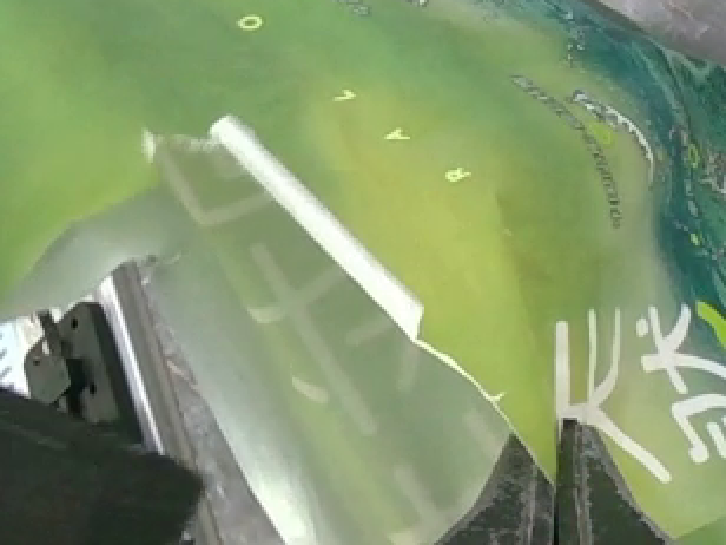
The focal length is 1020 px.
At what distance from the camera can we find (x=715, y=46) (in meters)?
0.35

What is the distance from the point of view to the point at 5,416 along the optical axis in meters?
0.13

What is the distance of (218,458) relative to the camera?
1.678 feet

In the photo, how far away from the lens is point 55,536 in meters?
0.13

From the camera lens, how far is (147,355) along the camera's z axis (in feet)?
1.83

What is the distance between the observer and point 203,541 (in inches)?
20.37

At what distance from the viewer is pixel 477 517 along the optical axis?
10.4cm

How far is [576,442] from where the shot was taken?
0.422ft
